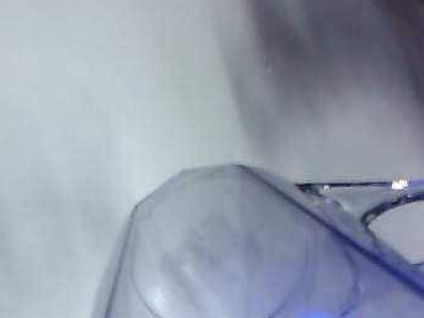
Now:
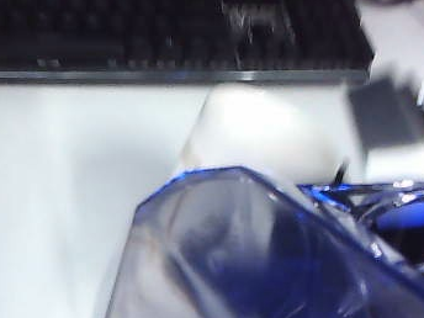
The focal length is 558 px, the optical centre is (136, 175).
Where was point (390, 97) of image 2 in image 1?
moved
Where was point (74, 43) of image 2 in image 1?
out of view
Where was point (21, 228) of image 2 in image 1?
out of view
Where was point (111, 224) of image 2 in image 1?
[0, 70]
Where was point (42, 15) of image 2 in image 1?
out of view
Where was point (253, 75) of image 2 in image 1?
out of view
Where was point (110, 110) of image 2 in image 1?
out of view
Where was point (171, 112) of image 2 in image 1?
out of view
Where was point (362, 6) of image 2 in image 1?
out of view
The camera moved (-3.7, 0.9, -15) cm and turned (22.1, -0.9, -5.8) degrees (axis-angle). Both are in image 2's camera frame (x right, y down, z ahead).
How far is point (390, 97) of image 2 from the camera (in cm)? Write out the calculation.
Match in image 1: it moved, so can't triangulate
Depth ≈ 22.0 cm
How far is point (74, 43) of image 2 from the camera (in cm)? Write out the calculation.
Match in image 1: out of view, so can't triangulate
Depth ≈ 41.5 cm
